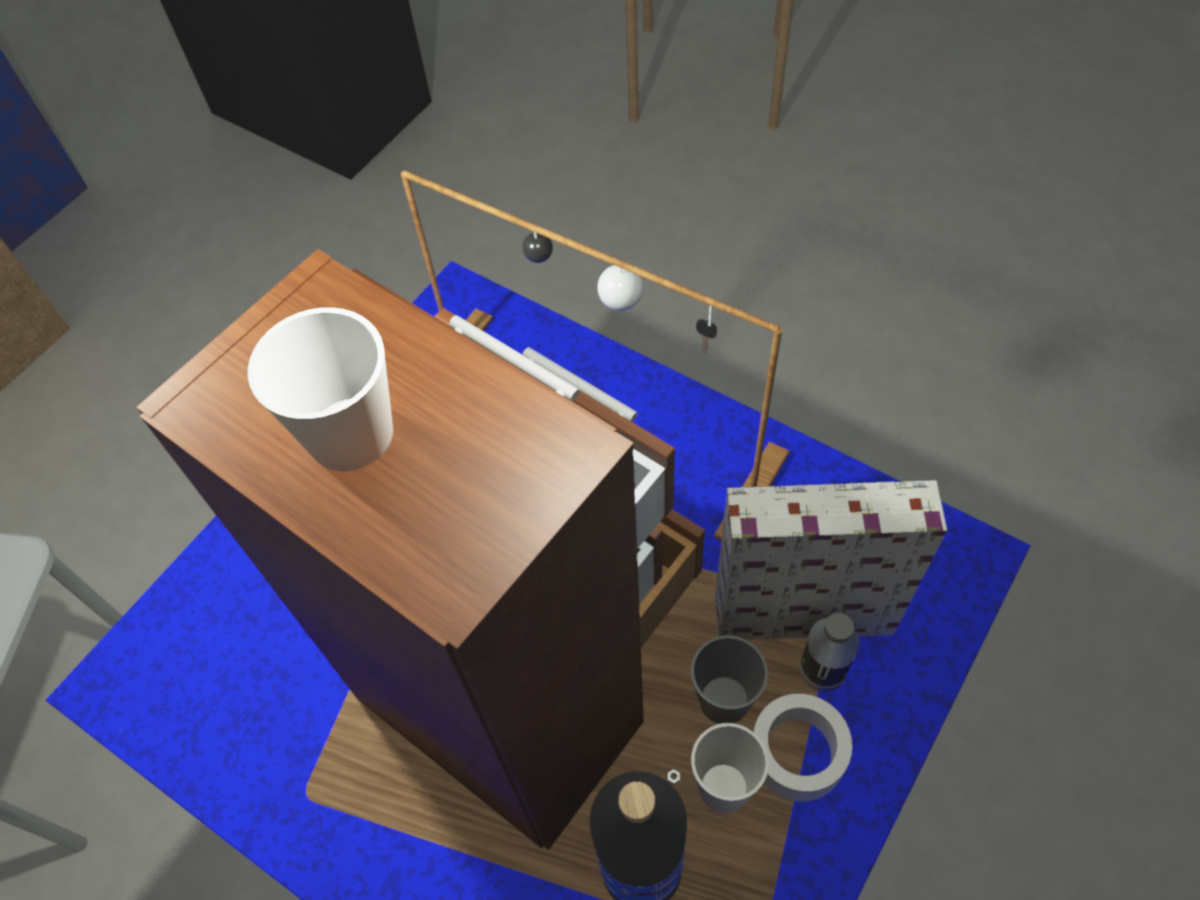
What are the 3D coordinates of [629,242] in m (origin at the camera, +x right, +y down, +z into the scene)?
(0.075, -0.525, 2.663)

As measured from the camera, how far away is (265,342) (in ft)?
2.143

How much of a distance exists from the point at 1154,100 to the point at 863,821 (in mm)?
2472

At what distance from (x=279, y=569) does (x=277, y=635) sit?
0.495 meters

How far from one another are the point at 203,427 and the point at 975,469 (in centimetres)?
189.5

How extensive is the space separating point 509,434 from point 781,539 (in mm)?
423

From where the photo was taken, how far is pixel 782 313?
2522 mm

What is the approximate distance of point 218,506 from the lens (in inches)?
31.84

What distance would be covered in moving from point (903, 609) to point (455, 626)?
71.4 centimetres

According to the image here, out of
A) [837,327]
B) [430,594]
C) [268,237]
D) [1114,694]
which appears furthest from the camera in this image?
[268,237]

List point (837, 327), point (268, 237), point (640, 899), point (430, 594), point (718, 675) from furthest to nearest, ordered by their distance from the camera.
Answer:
point (268, 237) > point (837, 327) > point (718, 675) > point (640, 899) > point (430, 594)

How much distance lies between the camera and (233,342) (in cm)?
76.0

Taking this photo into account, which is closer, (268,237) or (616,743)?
(616,743)

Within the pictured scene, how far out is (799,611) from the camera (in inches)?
47.23

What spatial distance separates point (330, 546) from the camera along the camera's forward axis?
2.199 feet

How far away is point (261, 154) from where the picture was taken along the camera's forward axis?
113.92 inches

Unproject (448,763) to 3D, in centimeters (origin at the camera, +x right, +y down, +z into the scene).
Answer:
(-16.2, 33.5, 112.3)

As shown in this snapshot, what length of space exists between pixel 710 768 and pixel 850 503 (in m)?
0.359

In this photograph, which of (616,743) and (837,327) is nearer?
(616,743)

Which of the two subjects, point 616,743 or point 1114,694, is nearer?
point 616,743

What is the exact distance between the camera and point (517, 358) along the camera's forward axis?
818 millimetres

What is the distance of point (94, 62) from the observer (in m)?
3.133

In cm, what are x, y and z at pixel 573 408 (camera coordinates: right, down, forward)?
(-1.8, -2.8, 71.6)
